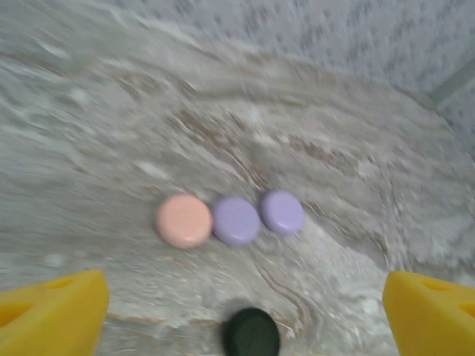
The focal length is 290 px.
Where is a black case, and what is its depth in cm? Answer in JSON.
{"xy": [251, 334], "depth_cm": 23.1}
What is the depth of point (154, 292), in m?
0.235
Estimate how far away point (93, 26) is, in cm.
36.3
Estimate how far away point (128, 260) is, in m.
0.240
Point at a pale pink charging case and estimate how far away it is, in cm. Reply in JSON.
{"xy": [183, 220], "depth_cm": 25.7}
